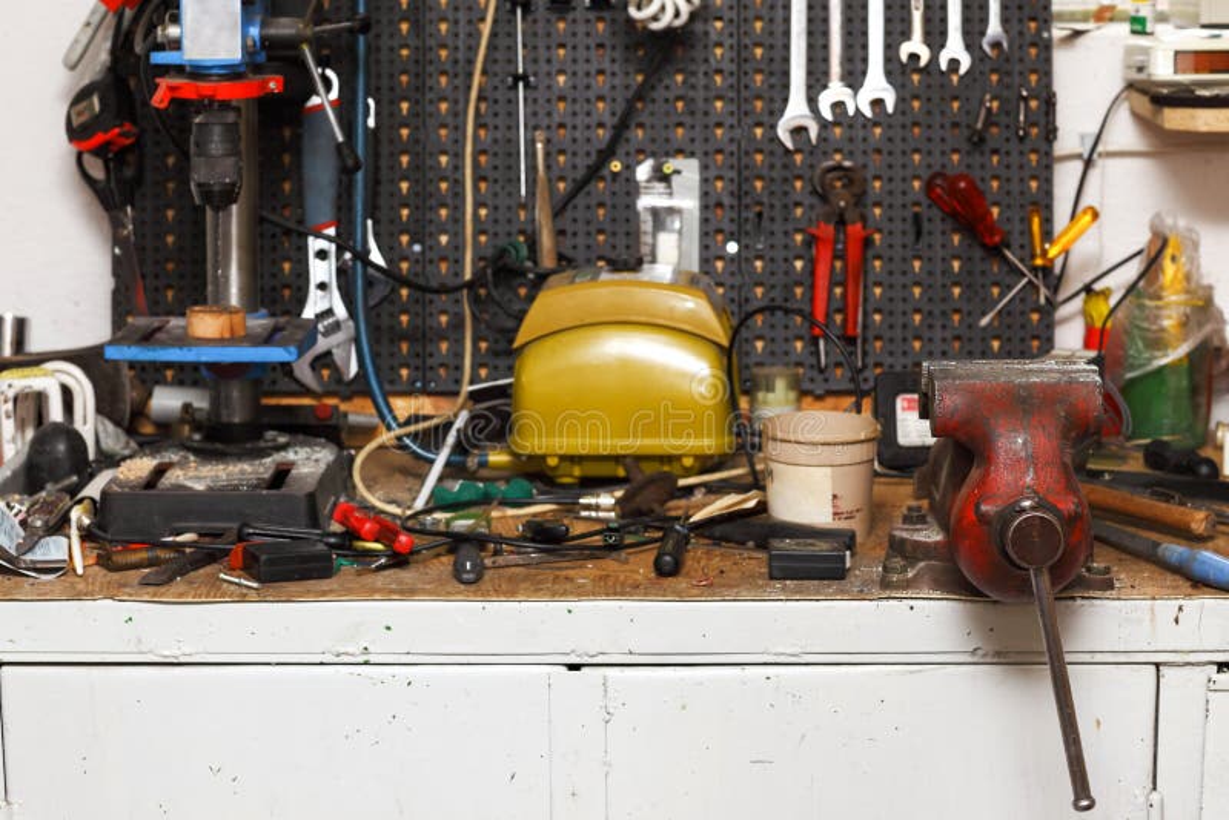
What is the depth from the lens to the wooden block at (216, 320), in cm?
270.0
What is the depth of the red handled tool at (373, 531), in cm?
262.1
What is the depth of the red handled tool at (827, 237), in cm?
296.2
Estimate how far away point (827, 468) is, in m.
2.67
